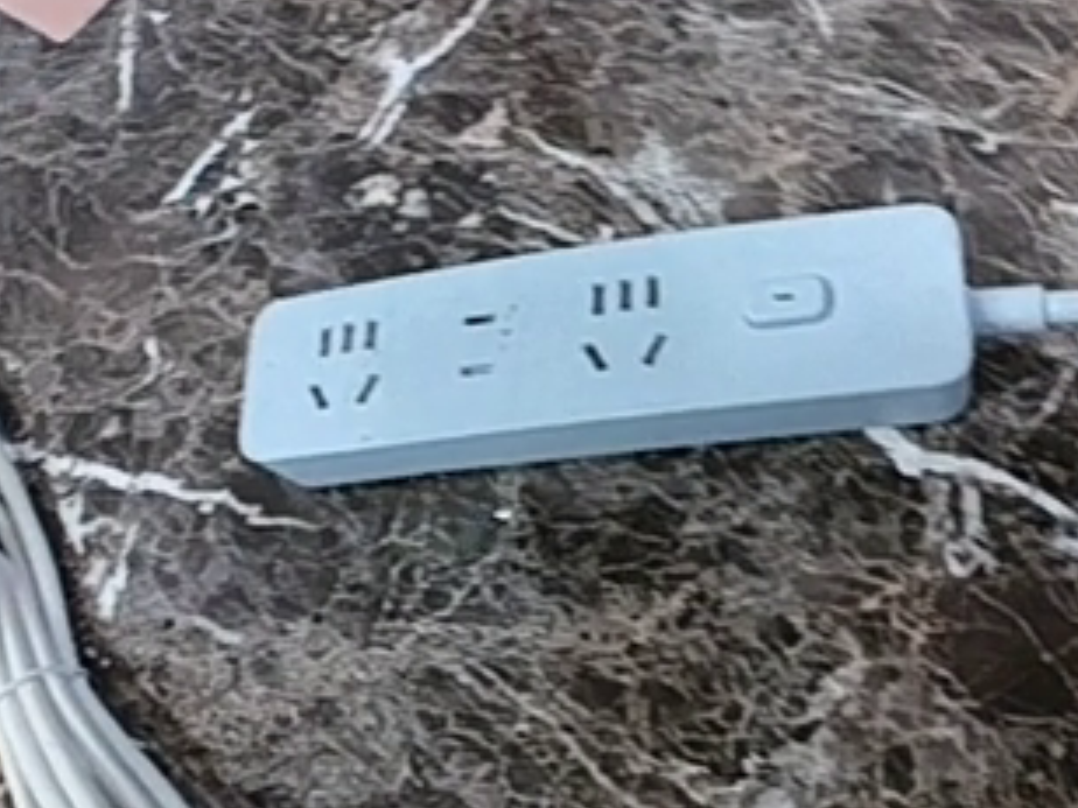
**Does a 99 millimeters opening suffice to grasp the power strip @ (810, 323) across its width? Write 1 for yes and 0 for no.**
1

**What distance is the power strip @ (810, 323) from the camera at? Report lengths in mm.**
251 millimeters

